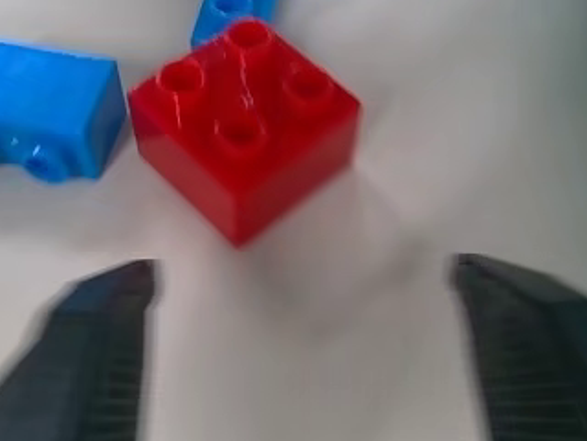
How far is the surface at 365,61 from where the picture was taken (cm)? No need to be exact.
About 17 centimetres

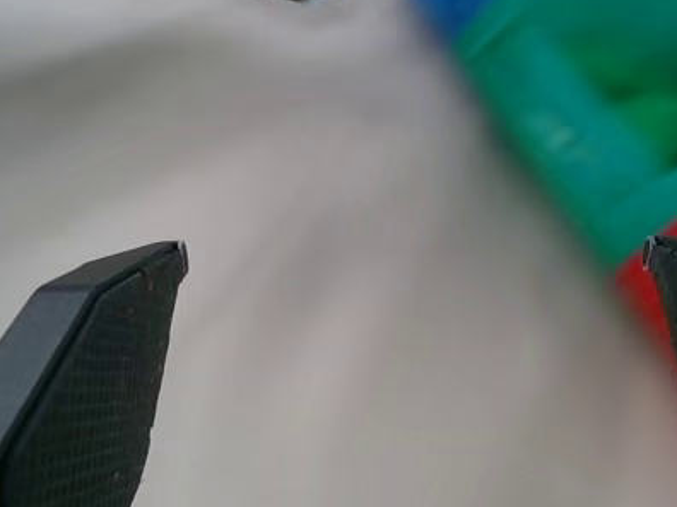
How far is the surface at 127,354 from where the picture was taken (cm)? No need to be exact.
About 8 centimetres

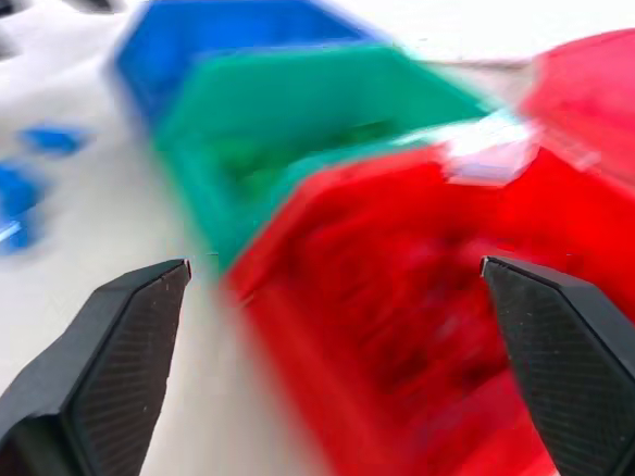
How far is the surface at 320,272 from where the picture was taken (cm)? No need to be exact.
About 18 centimetres

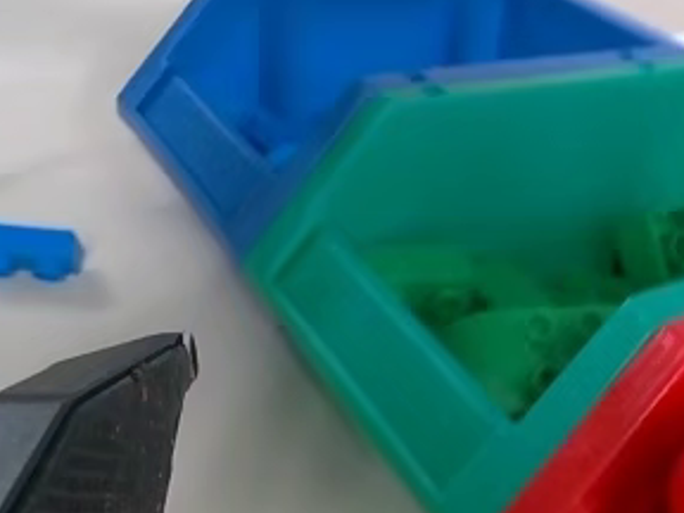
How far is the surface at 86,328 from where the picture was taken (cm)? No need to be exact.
About 29 centimetres

